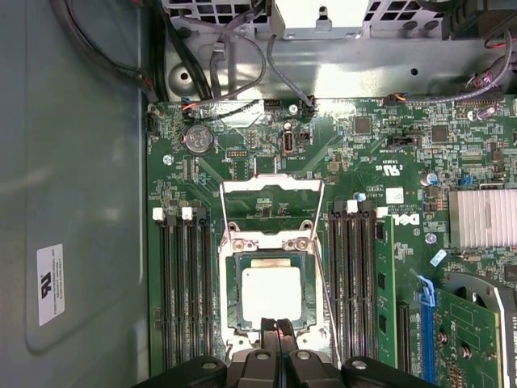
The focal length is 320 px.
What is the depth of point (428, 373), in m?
0.228
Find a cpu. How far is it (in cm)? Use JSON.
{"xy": [272, 293], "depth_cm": 22.8}
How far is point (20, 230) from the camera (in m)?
0.114
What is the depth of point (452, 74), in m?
0.255
